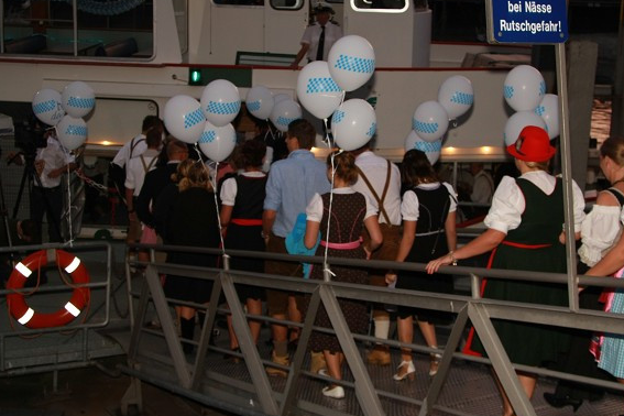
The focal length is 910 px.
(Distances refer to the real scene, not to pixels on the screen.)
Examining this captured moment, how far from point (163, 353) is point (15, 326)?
1.26 meters

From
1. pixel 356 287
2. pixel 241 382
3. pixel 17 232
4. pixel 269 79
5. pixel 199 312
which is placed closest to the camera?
pixel 356 287

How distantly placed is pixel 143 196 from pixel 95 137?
3.83 meters

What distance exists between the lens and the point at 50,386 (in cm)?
686

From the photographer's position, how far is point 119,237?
981cm

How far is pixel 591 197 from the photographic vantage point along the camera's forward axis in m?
9.80

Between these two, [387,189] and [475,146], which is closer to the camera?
[387,189]

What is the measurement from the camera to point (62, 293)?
26.5ft

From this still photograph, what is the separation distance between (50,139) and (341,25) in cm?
408

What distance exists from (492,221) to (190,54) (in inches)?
293

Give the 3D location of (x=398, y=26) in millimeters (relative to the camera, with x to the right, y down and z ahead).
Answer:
(1031, -2146, 10757)

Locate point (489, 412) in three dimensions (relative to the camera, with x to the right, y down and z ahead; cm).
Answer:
(98, 113, 502)

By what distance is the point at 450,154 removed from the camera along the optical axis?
10.3 m

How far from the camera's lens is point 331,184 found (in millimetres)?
5600

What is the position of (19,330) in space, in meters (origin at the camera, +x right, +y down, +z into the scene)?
(-1.99, 0.83, 6.31)

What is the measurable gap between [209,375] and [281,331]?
0.63m

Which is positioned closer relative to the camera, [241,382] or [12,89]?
[241,382]

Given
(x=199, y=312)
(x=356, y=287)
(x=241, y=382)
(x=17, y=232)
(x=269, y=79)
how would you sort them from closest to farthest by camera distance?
(x=356, y=287)
(x=241, y=382)
(x=199, y=312)
(x=17, y=232)
(x=269, y=79)

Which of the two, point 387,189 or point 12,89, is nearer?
point 387,189

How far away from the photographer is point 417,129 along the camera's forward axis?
24.0 feet

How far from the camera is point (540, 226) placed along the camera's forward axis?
4668 mm

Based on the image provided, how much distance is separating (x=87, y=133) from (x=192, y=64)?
156 cm

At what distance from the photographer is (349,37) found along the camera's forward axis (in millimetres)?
6055
